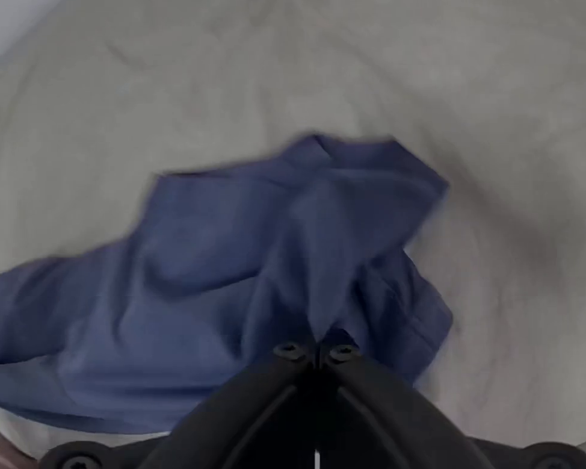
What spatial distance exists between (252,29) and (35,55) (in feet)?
2.264

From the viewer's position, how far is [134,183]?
255 millimetres

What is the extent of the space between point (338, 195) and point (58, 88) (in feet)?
1.629

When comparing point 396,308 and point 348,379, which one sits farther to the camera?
point 396,308

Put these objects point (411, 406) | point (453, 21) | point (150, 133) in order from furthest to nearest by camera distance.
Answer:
point (150, 133) → point (453, 21) → point (411, 406)

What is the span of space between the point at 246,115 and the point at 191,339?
0.490ft

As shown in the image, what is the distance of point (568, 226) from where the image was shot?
0.128 metres

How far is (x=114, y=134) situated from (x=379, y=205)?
266 mm

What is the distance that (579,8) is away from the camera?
5.49 inches

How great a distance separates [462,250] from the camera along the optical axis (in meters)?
0.149

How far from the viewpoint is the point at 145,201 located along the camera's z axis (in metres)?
0.236

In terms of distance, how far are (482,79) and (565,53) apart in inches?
2.43

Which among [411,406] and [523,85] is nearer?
[411,406]

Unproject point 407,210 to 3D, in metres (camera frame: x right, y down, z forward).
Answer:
(0.053, -0.010, 0.154)

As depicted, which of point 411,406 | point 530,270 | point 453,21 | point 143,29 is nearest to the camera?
point 411,406

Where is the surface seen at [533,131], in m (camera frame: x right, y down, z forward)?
(0.127, -0.050, 0.145)

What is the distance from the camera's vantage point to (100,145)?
0.295 meters

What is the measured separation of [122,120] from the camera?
29.2cm

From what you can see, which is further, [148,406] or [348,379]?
[148,406]

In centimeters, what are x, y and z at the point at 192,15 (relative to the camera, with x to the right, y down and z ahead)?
(-11.5, -23.2, 31.0)

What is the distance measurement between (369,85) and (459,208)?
0.322ft

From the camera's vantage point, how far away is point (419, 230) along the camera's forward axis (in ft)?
0.523

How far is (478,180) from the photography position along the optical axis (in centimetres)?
15.4
